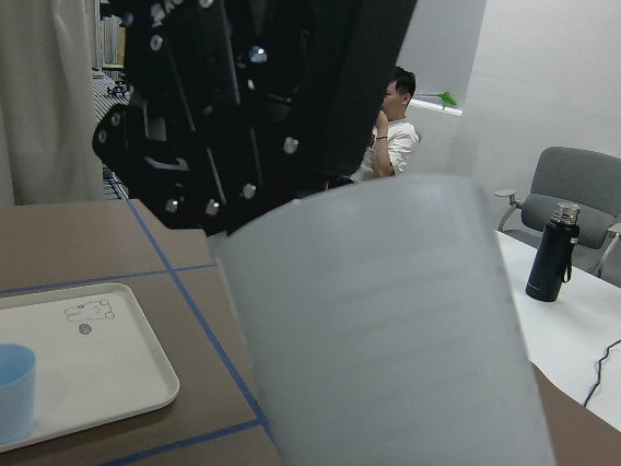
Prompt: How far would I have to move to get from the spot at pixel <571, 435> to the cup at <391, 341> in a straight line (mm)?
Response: roughly 599 millimetres

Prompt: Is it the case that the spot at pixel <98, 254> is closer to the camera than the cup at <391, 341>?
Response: No.

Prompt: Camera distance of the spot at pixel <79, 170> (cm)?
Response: About 162.9 centimetres.

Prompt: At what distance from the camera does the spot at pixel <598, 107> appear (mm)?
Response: The camera is 2471 millimetres from the spot at pixel <598, 107>.

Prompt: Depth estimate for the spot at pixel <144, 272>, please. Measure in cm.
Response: 88.2 centimetres or so.

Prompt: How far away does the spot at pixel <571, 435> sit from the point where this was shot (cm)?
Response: Somewhere near 61.0 centimetres.

